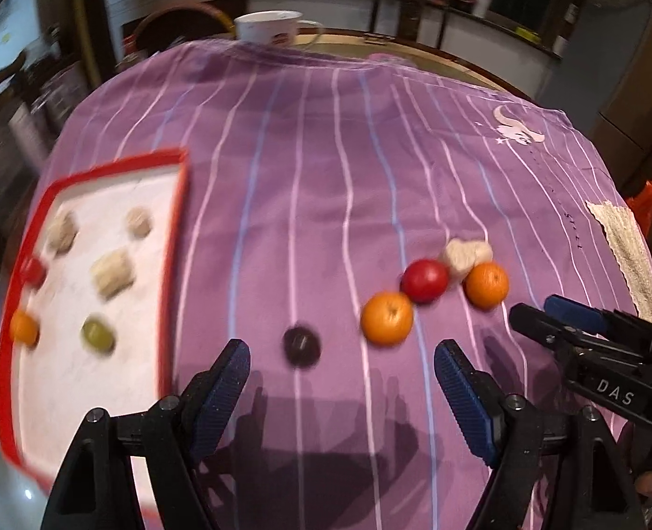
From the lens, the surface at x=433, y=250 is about 0.23 meters away.
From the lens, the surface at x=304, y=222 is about 0.23 meters away.
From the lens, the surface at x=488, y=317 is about 0.20 meters away.
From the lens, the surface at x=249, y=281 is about 0.20 meters away.
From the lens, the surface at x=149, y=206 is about 0.23 meters away.
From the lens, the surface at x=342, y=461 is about 0.15 meters away.
